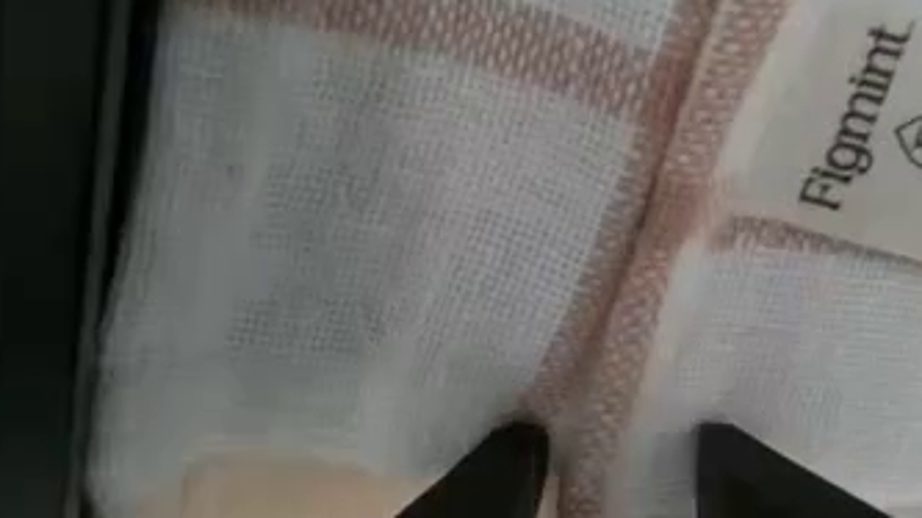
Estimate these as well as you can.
Input: Out of reach or not: with a 0.02m straight-line reach from the fingertips, is the cloth @ (x=488, y=29) out of reach? Reply YES or NO.
Output: YES.
Input: To come in line with the stationary gripper, must the small label move to the left? Reply YES or NO.
Output: YES.
